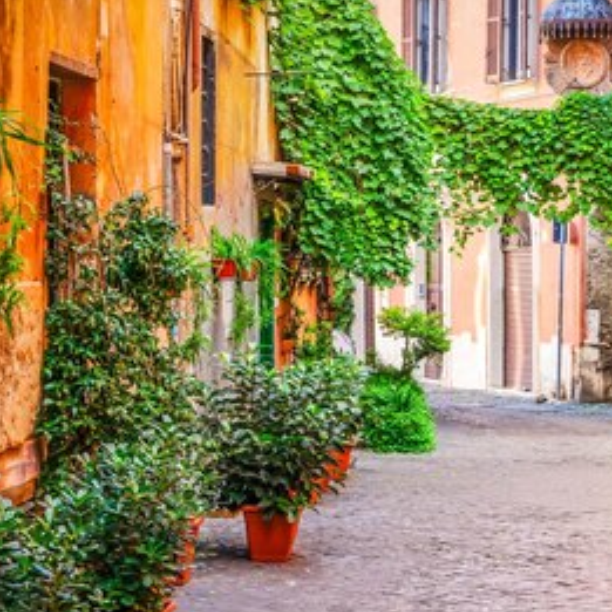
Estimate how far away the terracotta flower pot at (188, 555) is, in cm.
979.7
